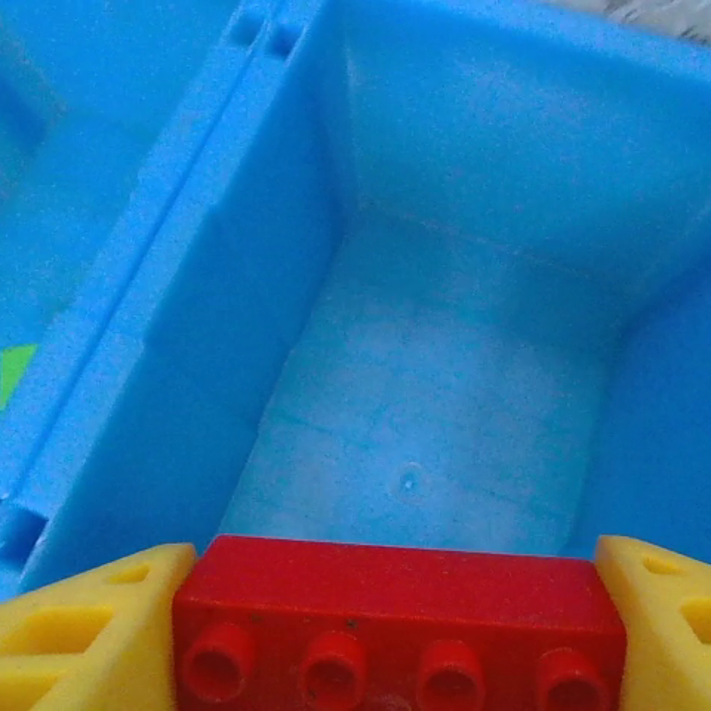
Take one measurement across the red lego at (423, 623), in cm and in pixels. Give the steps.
Real size: about 5.7 cm
Edge pixels: (174, 623), (621, 623)
Size in the image = 621 - 174 = 447 px
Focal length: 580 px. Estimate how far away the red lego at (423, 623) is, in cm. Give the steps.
Distance = focal length * real size / size in the image = 580 * 5.7 / 447 = 7.4 cm
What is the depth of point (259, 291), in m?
0.189
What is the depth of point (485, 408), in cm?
23.4
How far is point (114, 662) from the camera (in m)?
0.062
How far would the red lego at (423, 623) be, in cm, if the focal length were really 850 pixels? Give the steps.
Distance = focal length * real size / size in the image = 850 * 5.7 / 447 = 10.8 cm
